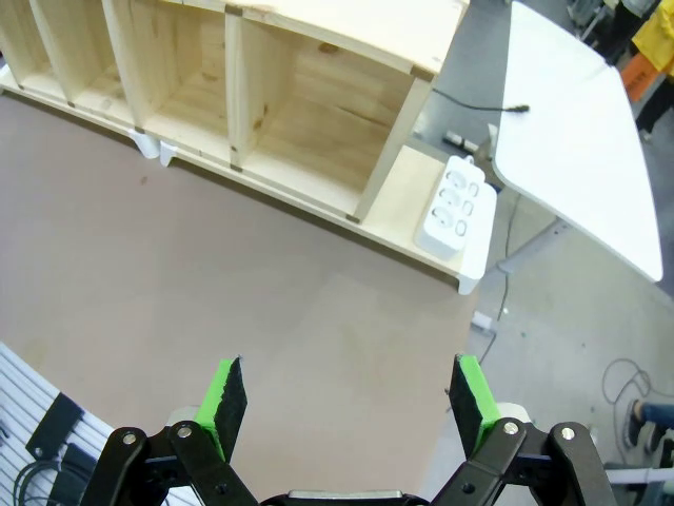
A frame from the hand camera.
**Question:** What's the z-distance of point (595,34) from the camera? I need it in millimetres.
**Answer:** 3213 mm

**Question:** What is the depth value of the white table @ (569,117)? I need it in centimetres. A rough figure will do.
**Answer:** 94 cm

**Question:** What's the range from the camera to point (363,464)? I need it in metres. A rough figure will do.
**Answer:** 0.47 m

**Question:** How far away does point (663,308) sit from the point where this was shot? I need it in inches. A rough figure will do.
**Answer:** 77 in

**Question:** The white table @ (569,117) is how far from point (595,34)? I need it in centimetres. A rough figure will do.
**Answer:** 403 cm

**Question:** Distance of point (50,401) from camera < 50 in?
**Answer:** yes

